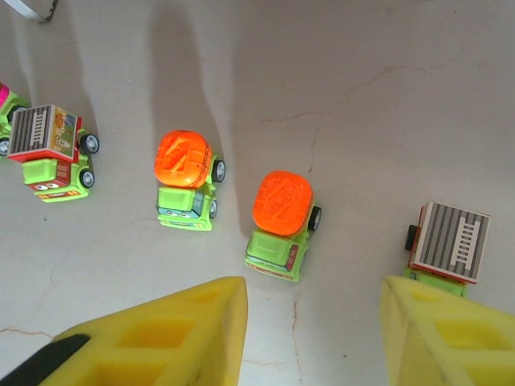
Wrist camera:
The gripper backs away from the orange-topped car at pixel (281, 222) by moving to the right.
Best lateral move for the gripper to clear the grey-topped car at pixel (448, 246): left.
